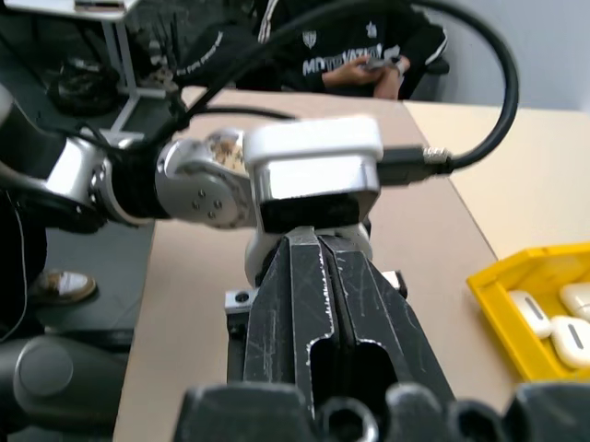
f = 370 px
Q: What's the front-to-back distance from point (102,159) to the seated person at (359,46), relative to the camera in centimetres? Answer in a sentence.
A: Measured from the camera, the seated person at (359,46) sits behind point (102,159) by 86.3 centimeters.
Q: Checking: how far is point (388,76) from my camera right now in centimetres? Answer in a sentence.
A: Point (388,76) is at a depth of 105.5 centimeters.
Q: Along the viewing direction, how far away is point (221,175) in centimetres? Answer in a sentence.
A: Point (221,175) has a depth from the camera of 22.6 centimeters.
